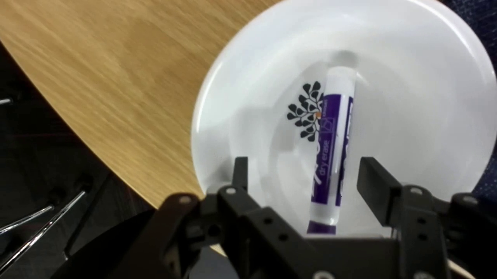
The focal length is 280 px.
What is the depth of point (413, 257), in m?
0.08
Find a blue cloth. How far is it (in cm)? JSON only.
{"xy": [483, 20], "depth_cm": 16.4}
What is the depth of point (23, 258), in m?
1.27
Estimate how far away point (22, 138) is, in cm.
106.2
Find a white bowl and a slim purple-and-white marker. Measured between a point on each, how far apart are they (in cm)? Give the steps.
White bowl: pixel (423, 124), depth ≈ 17.6 cm
Slim purple-and-white marker: pixel (340, 76), depth ≈ 17.3 cm
Gap across the image ≈ 6.0 cm
Depth gap = 17.6 - 17.3 = 0.3 cm
Total distance = sqrt(gap across the image^2 + depth gap^2) = sqrt(6.0^2 + 0.3^2) = 6.0 cm
